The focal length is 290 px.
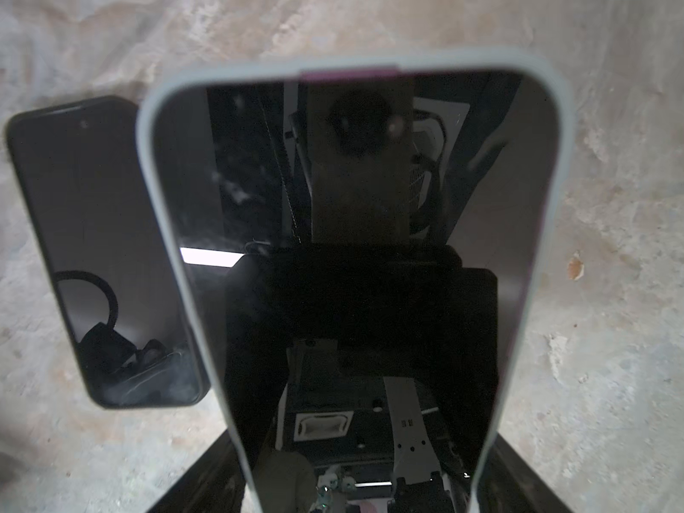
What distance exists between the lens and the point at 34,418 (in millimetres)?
189

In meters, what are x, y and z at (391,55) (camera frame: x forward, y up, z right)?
(0.133, 0.083, 0.022)

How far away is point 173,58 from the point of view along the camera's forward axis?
5.77 inches

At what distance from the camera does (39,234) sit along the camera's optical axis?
0.157 meters

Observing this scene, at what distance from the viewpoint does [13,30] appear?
15.6cm

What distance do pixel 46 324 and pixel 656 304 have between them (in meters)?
0.330

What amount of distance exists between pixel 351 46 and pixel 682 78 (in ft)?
0.452

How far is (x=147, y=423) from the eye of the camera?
0.177m

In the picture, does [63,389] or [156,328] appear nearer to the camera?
[156,328]

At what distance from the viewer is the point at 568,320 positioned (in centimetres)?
13.5

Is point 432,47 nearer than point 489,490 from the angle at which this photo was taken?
No

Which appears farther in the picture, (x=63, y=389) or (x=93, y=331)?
(x=63, y=389)

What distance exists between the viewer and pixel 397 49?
13.2cm

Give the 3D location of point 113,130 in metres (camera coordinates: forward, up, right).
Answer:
(0.143, 0.055, -0.106)

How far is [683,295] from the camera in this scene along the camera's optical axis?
0.415 feet

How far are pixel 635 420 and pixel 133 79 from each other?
11.75 inches
